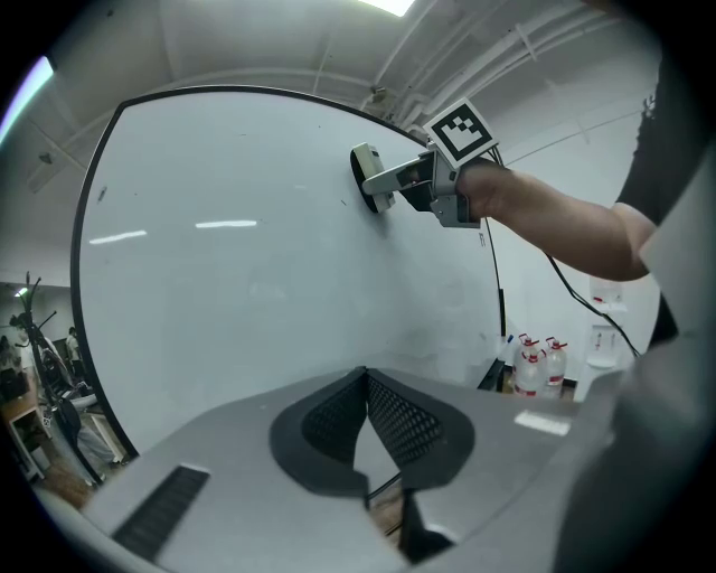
Estimate the distance from the camera to the point at 234,309. (in centimeters) A rough figure will do.

17 cm

So how far away from us is the point at 459,202 in this picture? (in centimeters) A rough figure will do.

20 cm

Do you think the point at 442,285 or the point at 333,250 is closer to the camera?

the point at 333,250

How do the point at 391,355 and the point at 231,198 compare, which is closer to the camera?

the point at 231,198

How far does the point at 387,272 lie from the point of view of this shot? (in centimeters) A rough figure will do.

30 cm

How far is the point at 391,355 from the point at 442,285? (in centimeters) A rough figure will do.

22 cm

What's the 3D distance the point at 333,250 to the point at 234,309? (in centimeters) A rough figure will do.

16 cm

